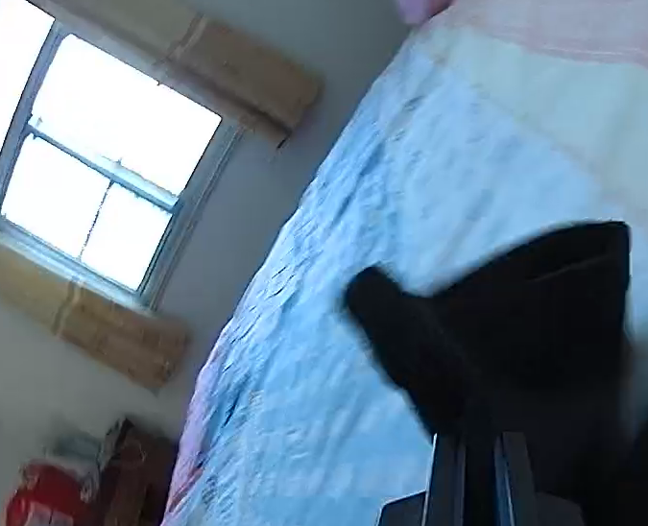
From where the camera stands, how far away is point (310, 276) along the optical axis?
36.51 inches

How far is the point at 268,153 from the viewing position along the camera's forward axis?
2.37 meters

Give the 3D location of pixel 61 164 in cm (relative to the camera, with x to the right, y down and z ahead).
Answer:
(-120.8, -44.4, 248.6)

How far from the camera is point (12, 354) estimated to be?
269.5 cm

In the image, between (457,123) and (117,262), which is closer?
(457,123)

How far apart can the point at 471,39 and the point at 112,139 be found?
6.764 ft

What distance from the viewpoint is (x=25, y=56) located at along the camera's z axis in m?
2.28

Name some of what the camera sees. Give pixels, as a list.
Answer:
- black pants (520, 310)

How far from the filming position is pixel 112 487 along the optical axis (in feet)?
7.85

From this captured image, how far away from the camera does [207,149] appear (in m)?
2.40

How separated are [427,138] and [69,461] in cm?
273.7

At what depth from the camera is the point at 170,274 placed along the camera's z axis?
256.7 cm

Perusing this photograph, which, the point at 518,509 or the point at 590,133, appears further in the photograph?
the point at 590,133

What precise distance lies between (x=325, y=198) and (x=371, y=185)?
0.38m

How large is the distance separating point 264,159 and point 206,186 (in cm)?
27.3

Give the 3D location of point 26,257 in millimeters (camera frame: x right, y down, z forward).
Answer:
(-1373, -42, 2465)

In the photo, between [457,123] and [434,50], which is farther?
[434,50]

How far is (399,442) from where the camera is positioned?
37.1 cm
